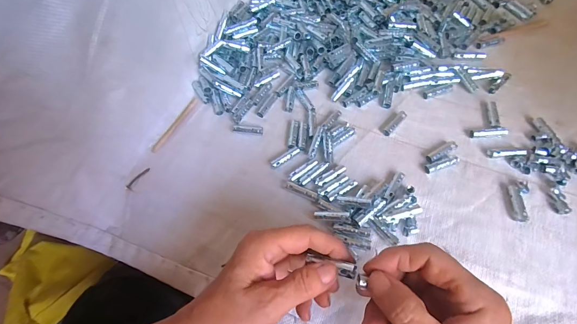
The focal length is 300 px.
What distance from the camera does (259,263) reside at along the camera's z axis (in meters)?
0.209

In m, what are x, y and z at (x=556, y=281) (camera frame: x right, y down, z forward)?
(0.256, 0.115, 0.290)

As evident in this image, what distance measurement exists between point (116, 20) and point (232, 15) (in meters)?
0.204

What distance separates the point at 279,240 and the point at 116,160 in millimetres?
253

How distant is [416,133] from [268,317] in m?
0.286

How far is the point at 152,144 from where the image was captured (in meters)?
0.392

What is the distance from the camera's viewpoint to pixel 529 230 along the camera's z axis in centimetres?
31.3

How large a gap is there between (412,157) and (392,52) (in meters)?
0.164

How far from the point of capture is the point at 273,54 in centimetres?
44.1

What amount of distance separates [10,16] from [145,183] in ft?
0.675

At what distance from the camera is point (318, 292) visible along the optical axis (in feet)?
0.668

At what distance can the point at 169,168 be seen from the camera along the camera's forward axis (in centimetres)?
37.0

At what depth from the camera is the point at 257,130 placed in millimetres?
384

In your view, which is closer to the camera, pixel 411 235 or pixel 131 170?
pixel 411 235

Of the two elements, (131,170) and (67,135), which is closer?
(67,135)

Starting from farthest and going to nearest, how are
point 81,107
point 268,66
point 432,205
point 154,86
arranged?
point 268,66, point 154,86, point 432,205, point 81,107

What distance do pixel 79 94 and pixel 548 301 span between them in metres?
0.491

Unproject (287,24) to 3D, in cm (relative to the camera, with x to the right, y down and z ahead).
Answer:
(-0.2, -21.6, 46.7)

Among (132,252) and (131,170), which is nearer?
(132,252)

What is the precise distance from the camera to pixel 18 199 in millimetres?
277

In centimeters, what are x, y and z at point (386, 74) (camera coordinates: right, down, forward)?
(13.7, -12.1, 41.3)

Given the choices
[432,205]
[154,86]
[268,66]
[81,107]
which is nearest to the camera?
[81,107]

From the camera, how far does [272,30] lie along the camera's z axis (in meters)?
0.468
